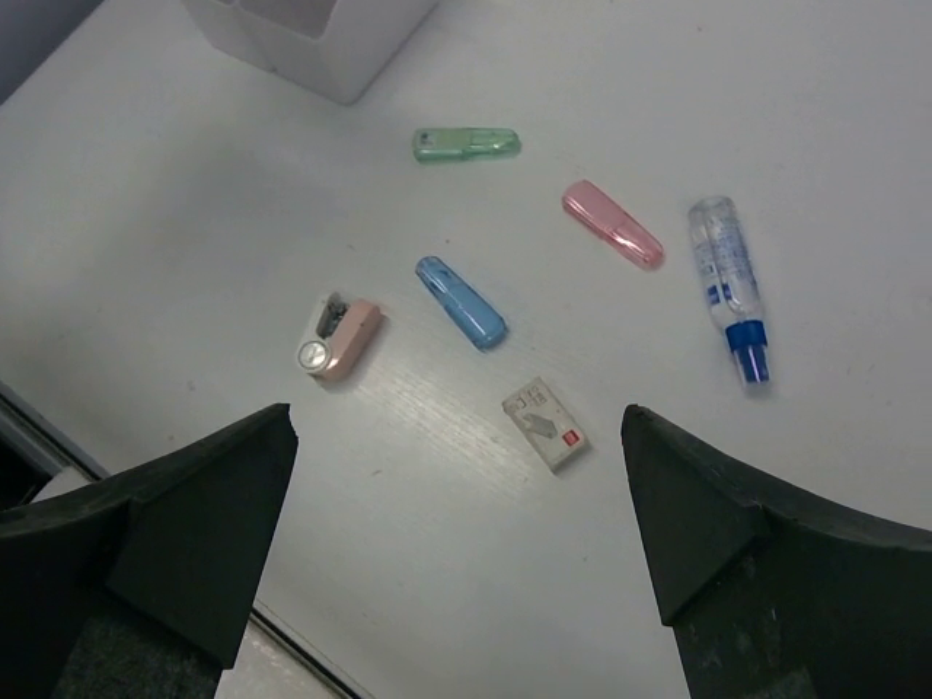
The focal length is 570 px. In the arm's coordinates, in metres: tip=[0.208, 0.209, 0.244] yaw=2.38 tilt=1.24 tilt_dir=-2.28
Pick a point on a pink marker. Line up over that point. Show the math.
Pink marker: pixel (587, 203)
Where the gripper would land: (534, 504)
Offset right in the picture ≈ 0.047 m
Offset up in the picture ≈ 0.212 m
Picture right, in the arm's axes = (cos(yaw), sin(yaw)) = (cos(2.38), sin(2.38)) = (-0.724, 0.690)
Picture up, in the arm's axes = (-sin(yaw), cos(yaw)) = (-0.690, -0.724)
Move = offset right × picture right + offset up × picture up = 0.047 × (-0.724, 0.690) + 0.212 × (-0.690, -0.724) = (-0.180, -0.121) m
New position = tip + move = (0.208, 0.209) + (-0.180, -0.121) = (0.028, 0.088) m
Distance to move = √((-0.180)² + (-0.121)²) = 0.217 m
Lined up to begin with (within 0.02 m)? 0.217 ≥ 0.02, so no
